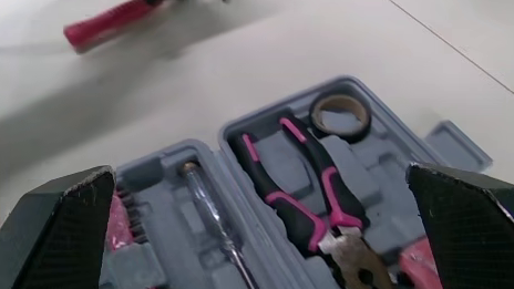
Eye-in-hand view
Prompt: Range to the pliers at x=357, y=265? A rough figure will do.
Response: Roughly 24 centimetres.

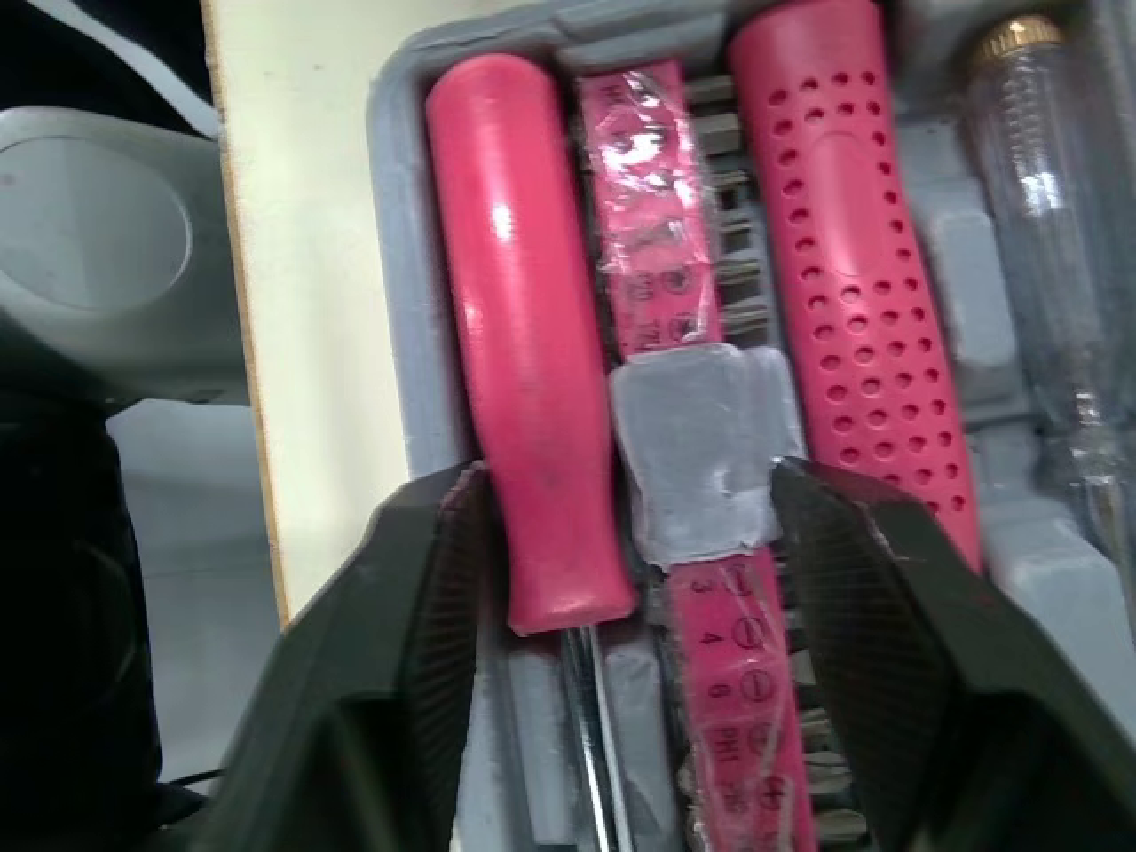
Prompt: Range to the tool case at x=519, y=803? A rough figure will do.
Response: Roughly 11 centimetres.

